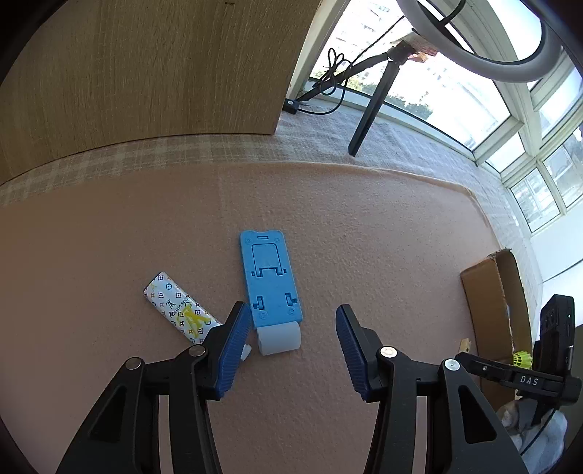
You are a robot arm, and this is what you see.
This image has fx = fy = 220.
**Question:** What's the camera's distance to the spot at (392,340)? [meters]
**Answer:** 0.186 m

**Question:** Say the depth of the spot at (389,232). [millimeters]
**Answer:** 244 mm

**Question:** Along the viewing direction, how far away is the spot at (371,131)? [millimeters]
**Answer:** 357 mm

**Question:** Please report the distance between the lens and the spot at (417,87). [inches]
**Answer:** 14.9 in

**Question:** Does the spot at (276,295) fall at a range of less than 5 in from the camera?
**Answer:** no

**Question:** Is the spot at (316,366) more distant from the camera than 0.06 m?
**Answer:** yes

